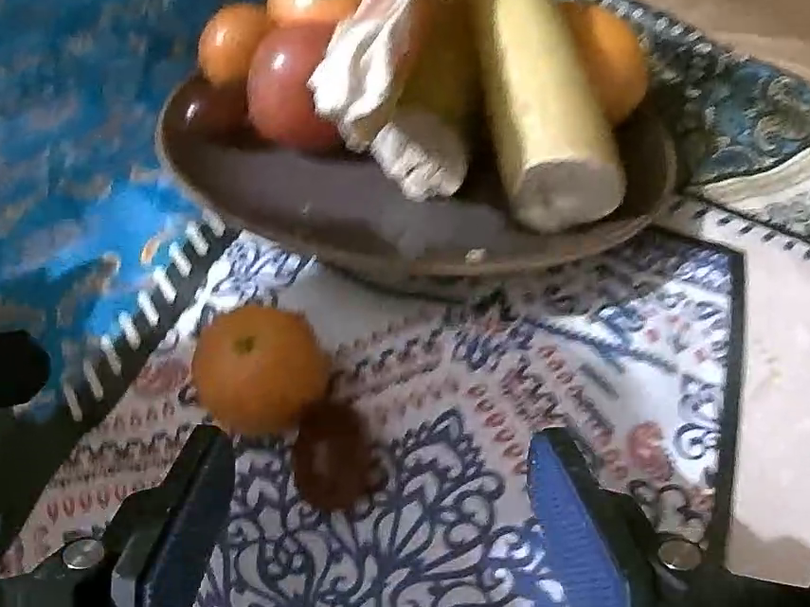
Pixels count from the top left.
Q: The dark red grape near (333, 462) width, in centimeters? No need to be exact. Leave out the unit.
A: 2
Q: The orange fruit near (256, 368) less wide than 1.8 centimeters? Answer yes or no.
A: No
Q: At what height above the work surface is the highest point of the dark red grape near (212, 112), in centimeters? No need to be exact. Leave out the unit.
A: 3
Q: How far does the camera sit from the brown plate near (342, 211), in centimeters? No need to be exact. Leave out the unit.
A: 19
